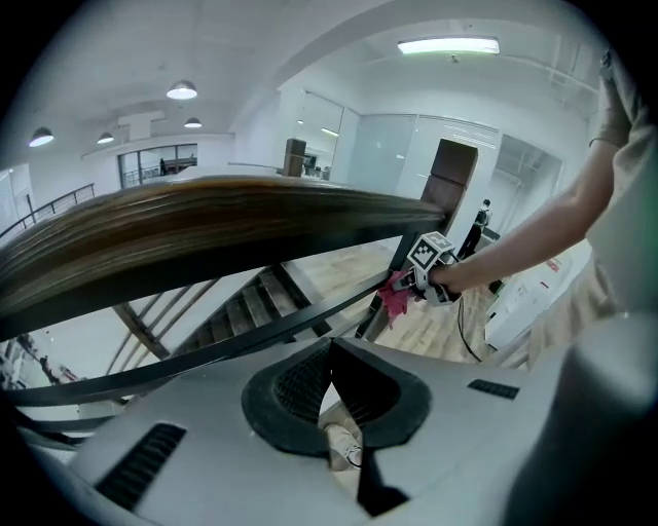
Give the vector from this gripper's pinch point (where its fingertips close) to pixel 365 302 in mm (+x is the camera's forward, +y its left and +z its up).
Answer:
(1412, -340, -349)

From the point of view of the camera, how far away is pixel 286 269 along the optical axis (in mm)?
1696

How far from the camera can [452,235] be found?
6.403 feet

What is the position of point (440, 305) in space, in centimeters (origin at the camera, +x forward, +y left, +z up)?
(31.3, -25.5, -10.0)

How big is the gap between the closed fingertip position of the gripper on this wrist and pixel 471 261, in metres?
0.331

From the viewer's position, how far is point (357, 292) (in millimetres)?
392

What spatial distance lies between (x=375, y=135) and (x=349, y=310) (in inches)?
124.68

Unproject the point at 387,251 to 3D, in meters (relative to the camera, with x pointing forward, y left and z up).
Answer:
(2.754, -1.028, 0.213)

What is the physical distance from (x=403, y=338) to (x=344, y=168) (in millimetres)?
3304

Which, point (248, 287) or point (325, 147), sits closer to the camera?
point (248, 287)

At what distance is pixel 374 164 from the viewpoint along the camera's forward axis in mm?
2658

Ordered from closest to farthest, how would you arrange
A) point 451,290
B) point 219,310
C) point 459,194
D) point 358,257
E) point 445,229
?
point 451,290, point 459,194, point 445,229, point 219,310, point 358,257

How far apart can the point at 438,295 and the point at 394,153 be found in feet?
9.717

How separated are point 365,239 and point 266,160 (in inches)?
113.99

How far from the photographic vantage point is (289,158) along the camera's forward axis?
131.0 cm

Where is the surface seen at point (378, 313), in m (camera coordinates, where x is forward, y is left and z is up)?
(0.619, -0.200, -0.215)

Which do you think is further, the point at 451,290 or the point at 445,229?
the point at 445,229

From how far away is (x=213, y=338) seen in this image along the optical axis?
4.947 ft

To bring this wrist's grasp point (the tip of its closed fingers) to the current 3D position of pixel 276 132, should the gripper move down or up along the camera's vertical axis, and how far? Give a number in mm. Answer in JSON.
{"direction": "up", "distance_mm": 2060}

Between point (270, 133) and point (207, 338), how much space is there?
10.281 ft

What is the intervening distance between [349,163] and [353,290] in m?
3.488

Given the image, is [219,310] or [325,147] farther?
[325,147]

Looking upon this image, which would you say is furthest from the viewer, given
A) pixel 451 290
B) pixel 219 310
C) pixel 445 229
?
pixel 219 310

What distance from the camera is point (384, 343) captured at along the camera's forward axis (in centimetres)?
115.0

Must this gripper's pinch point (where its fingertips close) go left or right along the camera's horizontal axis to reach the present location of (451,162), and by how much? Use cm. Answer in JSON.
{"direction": "right", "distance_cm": 43.5}

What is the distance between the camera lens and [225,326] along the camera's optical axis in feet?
5.107

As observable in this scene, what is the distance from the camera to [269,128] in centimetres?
201.3
